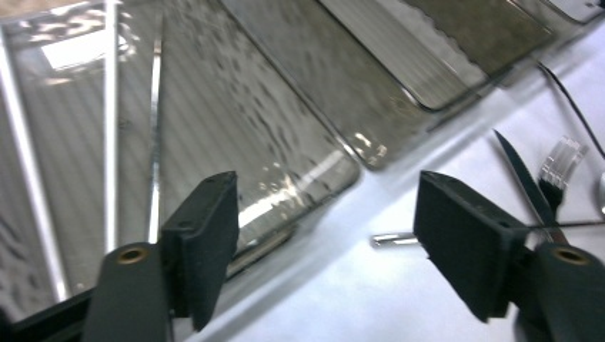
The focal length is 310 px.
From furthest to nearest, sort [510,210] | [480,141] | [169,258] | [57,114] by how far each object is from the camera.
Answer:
[480,141] → [510,210] → [57,114] → [169,258]

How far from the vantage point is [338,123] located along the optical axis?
0.234 meters

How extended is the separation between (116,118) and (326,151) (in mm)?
151

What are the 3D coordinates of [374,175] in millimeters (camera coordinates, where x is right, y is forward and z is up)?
(54, 232, -3)

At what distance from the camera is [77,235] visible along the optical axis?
17.4 cm

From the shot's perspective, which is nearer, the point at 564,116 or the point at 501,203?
the point at 501,203

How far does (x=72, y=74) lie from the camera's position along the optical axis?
0.723ft

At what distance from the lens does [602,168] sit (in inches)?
11.01

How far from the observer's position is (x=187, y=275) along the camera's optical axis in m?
0.066

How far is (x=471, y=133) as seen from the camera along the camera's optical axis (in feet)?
0.886

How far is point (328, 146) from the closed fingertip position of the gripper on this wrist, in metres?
0.045

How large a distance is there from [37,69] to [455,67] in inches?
13.54

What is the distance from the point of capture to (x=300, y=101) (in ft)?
0.509

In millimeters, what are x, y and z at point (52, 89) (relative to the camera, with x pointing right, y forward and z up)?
(-173, 212, 57)

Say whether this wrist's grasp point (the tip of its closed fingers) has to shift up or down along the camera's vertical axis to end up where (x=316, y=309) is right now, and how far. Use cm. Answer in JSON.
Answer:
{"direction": "down", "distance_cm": 7.4}

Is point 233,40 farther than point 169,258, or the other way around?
point 233,40

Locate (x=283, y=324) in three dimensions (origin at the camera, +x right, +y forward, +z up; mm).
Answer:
(-11, 174, -86)

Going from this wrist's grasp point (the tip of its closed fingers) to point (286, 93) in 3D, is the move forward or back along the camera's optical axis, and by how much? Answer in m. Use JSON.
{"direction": "forward", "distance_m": 0.049}

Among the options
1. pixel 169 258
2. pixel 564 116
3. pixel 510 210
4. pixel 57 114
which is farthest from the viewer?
pixel 564 116

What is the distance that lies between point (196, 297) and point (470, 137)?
0.268 meters

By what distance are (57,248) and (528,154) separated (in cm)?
35.3

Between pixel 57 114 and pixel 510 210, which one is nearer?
pixel 57 114

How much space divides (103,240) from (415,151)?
22.5 cm

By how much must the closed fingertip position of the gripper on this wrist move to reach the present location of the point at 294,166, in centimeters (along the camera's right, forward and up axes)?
(-1.5, 8.7, 1.1)

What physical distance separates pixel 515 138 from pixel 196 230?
0.304 m

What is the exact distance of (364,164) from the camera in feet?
0.762

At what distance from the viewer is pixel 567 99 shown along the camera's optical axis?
316mm
